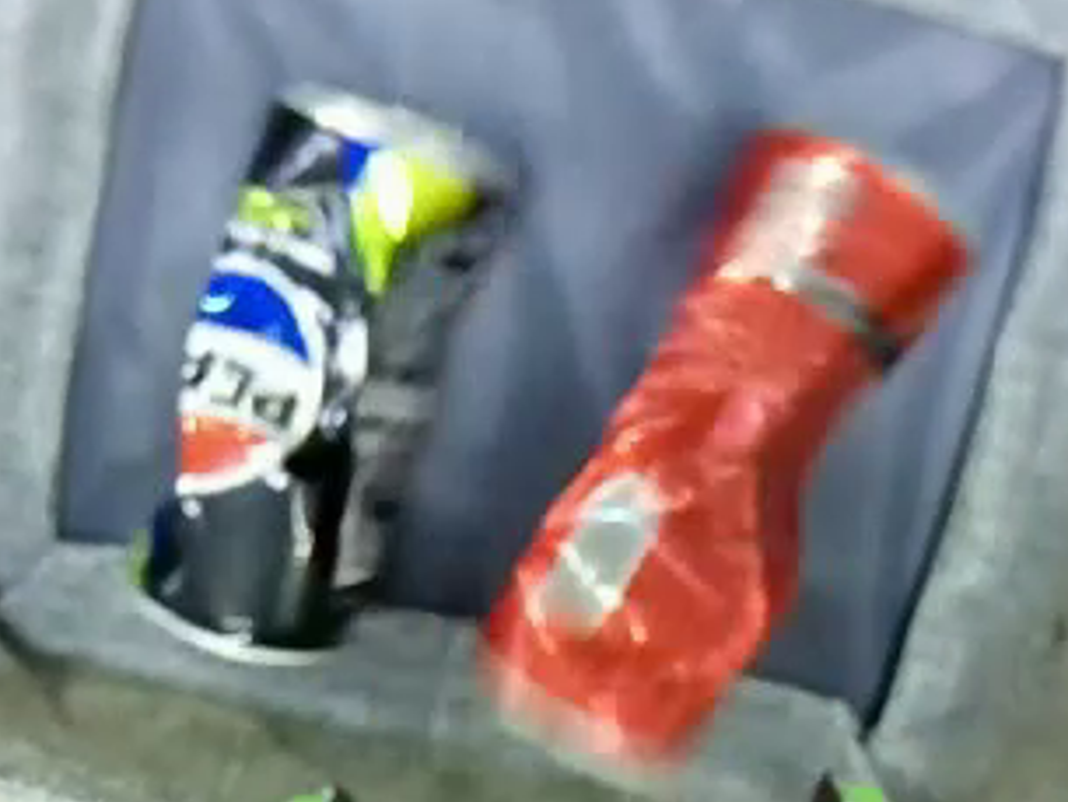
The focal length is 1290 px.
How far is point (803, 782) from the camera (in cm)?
30.4
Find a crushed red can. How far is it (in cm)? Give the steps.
Position in the image: (656, 579)
Opposite edges: (566, 741), (884, 169)
Size in the image = sqrt((884 - 566)^2 + (741 - 169)^2) = 654 px
Real size: about 12.2 cm
Distance from the camera = focal length * real size / size in the image = 1290 * 12.2 / 654 = 24.1 cm
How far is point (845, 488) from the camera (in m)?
0.288
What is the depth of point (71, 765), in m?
0.258
